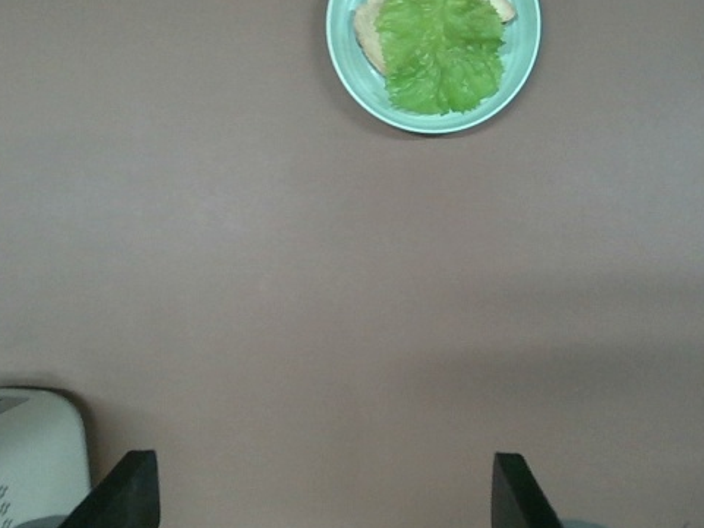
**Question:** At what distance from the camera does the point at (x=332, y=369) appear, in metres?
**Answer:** 0.562

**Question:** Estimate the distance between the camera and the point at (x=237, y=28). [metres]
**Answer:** 0.555

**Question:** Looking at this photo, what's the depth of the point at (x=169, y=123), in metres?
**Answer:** 0.558

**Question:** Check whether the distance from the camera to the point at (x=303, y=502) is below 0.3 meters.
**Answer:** no

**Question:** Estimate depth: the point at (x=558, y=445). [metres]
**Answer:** 0.562

